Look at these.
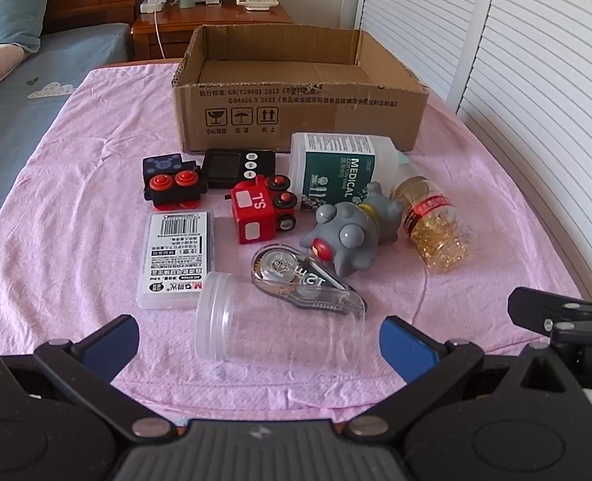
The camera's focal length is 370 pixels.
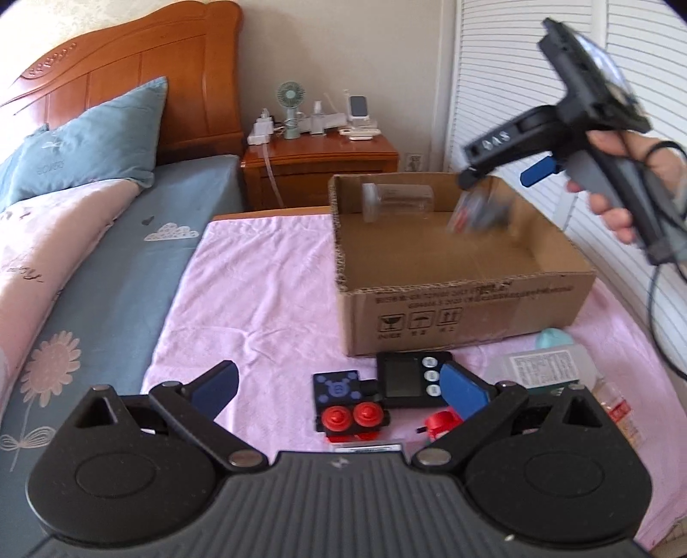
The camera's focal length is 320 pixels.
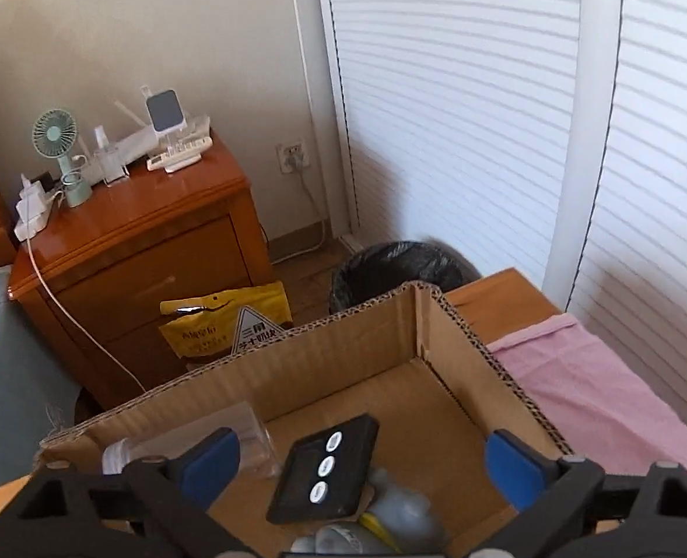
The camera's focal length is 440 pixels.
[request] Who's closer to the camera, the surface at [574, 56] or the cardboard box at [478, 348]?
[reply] cardboard box at [478, 348]
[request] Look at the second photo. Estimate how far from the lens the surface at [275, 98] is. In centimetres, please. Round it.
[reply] 107
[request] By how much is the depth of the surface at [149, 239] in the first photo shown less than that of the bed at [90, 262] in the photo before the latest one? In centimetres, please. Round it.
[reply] 27
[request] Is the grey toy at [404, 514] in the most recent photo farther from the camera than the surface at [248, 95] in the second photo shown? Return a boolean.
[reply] false
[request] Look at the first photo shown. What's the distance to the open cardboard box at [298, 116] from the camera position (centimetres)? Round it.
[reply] 34
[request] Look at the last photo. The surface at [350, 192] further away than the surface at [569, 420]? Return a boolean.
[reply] true
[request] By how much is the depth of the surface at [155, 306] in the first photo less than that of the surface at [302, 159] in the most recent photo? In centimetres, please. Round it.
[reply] 95
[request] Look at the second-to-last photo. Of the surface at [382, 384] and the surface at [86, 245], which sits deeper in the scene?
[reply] surface at [86, 245]
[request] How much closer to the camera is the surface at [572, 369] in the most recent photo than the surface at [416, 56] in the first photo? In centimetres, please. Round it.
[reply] 68
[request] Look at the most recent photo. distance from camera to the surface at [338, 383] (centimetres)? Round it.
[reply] 26
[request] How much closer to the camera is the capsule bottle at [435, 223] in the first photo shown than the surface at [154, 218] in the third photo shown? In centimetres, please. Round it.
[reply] 40
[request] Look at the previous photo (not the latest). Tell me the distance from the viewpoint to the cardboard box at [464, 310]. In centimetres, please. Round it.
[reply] 24
